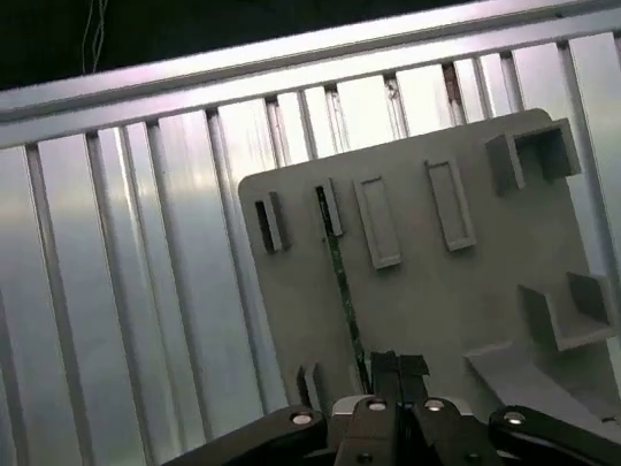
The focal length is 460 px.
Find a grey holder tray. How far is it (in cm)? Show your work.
Position in the image: (453, 219)
Edge pixels: (271, 329), (584, 258)
Span in the image = sqrt((584 - 271)^2 + (329 - 258)^2) = 321 px
True span ≈ 20.5 cm
Distance = focal length * true span / span in the image = 460 * 20.5 / 321 = 29.4 cm
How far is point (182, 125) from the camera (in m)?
0.299
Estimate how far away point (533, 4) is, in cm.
30.5
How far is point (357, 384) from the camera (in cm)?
28.5
